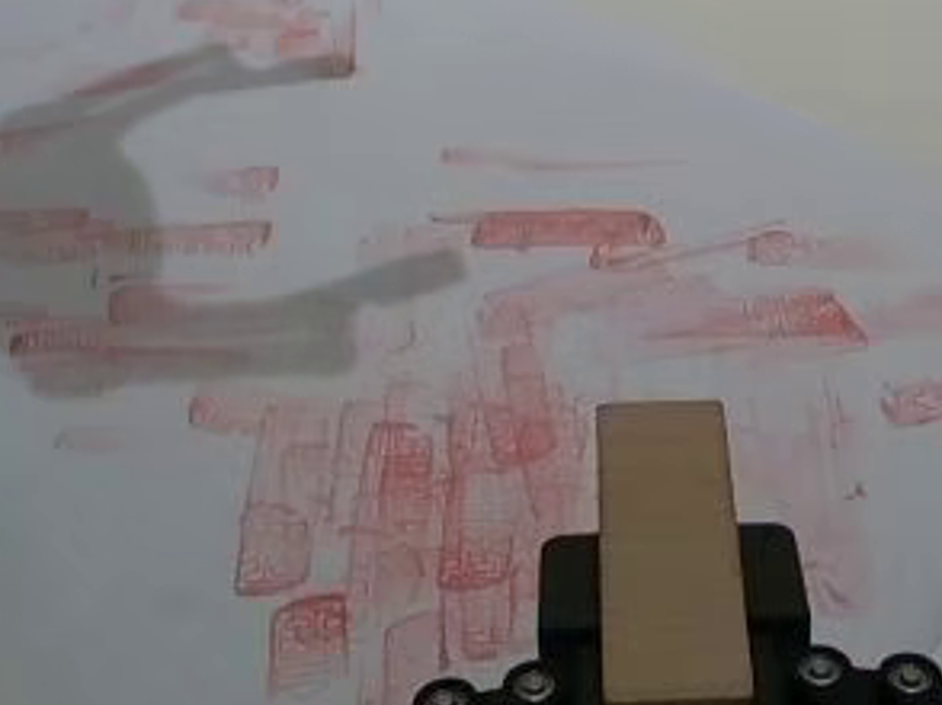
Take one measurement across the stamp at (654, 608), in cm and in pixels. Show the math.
Physical size ≈ 1.7 cm
Edges: (601, 611), (748, 605)
Size in pixels = √((748 - 601)² + (611 - 605)²) = 147 px
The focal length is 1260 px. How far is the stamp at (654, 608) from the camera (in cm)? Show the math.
Depth = focal length · physical size / size in pixels = 1260 · 1.7 / 147 = 14.6 cm
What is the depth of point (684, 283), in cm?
27.1
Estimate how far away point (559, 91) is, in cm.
32.4
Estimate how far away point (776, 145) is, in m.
0.311
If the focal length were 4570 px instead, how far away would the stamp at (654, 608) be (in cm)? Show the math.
Depth = focal length · physical size / size in pixels = 4570 · 1.7 / 147 = 52.9 cm
